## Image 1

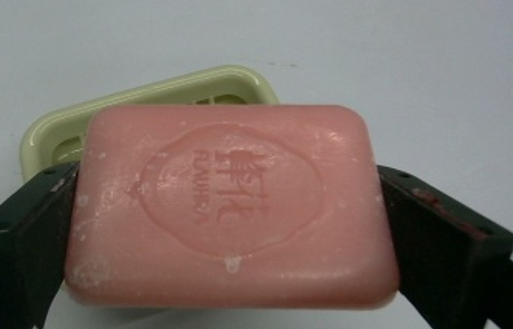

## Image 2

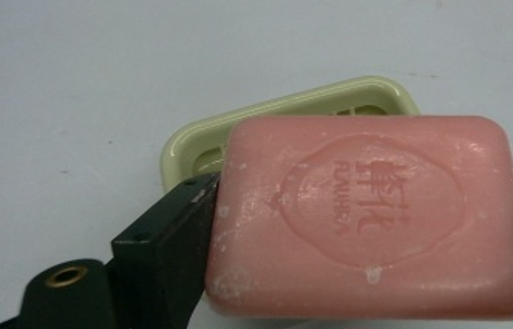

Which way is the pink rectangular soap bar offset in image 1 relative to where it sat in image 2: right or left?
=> left
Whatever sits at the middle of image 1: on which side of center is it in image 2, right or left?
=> right
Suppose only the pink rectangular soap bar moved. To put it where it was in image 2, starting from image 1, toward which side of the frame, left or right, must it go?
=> right
